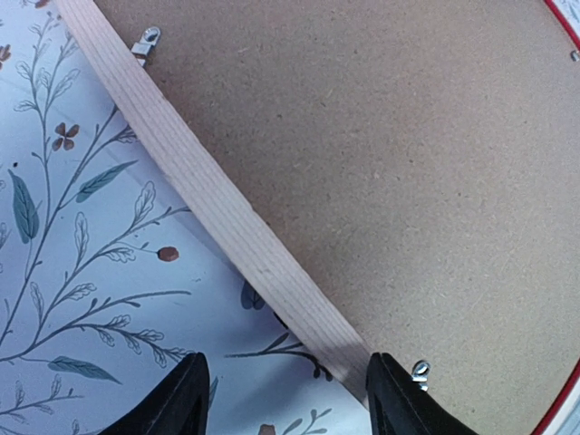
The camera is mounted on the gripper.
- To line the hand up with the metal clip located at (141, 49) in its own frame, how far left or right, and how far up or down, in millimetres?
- left 60 mm; up 102 mm
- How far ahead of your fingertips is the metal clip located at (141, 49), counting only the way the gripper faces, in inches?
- around 2.4 in
